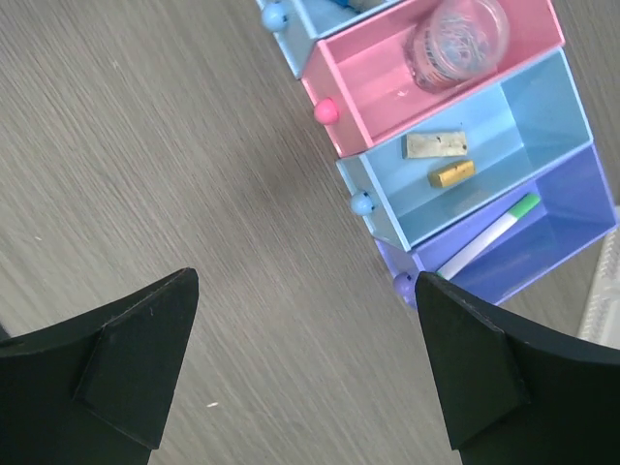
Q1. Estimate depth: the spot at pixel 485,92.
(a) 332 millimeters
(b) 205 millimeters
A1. a

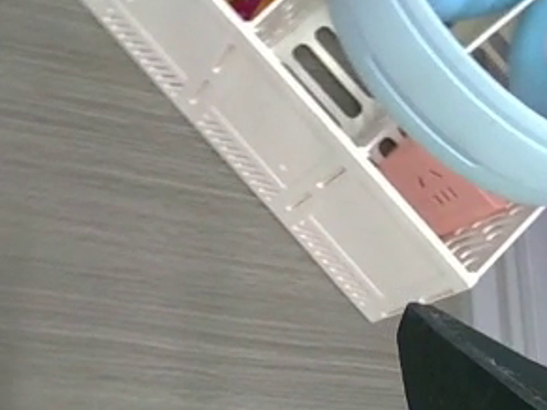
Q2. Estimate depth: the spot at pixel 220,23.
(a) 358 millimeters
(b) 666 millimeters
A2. a

